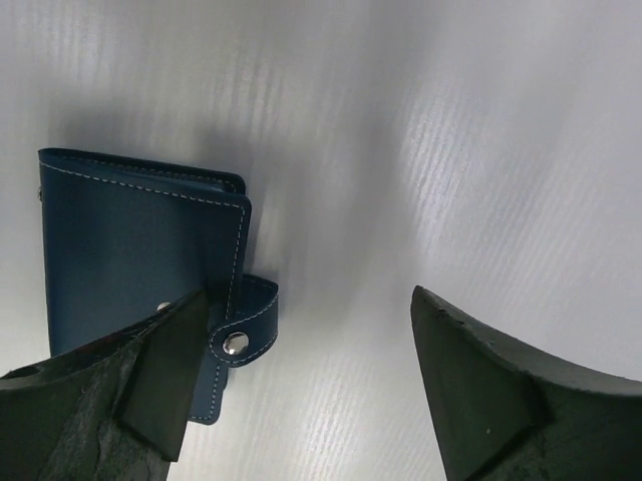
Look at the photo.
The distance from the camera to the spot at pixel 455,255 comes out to 16.4 centimeters.
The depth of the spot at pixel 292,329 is 17.7 centimeters.
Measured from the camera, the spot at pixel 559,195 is 15.5 centimeters away.
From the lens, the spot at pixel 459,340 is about 9.9 centimeters away.
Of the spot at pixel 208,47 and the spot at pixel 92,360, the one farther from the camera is the spot at pixel 208,47.
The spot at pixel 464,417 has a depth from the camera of 9.6 centimeters.
